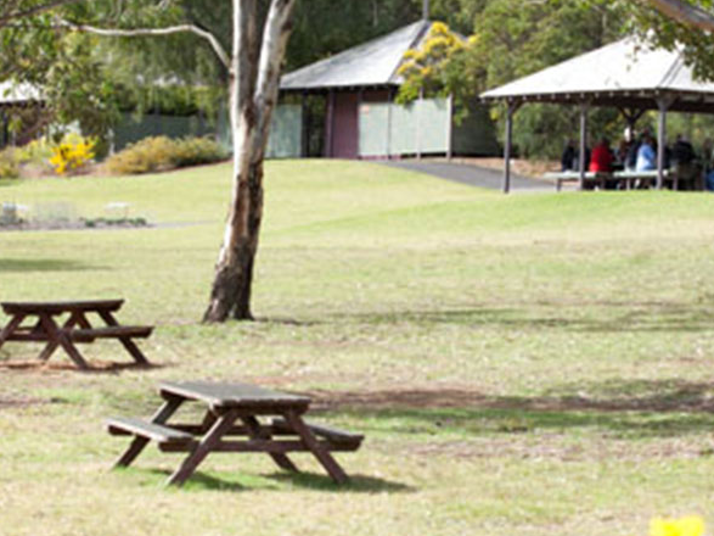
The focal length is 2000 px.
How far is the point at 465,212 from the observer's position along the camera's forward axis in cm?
4424

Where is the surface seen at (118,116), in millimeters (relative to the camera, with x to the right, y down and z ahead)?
(-2986, -1899, 25179)

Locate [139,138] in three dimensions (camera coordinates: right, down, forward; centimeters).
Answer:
(-797, -475, 7355)

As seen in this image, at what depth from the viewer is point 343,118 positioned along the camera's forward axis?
70.2 meters

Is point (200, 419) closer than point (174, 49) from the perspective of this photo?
Yes

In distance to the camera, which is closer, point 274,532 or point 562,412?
point 274,532

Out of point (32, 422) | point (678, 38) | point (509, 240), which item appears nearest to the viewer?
point (32, 422)

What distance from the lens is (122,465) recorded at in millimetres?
12328

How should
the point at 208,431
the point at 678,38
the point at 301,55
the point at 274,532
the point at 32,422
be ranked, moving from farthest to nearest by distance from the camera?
the point at 301,55
the point at 678,38
the point at 32,422
the point at 208,431
the point at 274,532

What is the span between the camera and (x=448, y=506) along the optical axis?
1107cm

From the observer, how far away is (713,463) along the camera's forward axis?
501 inches

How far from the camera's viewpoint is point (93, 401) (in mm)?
16471

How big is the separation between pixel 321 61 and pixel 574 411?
180ft

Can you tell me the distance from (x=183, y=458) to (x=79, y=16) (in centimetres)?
747

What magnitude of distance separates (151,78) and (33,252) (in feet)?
91.6

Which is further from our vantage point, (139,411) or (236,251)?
(236,251)

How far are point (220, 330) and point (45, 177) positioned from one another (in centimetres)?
4688

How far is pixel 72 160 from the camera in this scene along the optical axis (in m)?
67.6

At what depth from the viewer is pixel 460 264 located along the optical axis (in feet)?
106

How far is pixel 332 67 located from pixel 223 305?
44683mm

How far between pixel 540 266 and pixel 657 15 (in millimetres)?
14304

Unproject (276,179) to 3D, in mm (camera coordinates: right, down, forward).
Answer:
(-2398, -2641, 59985)

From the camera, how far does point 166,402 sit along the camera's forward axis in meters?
14.0
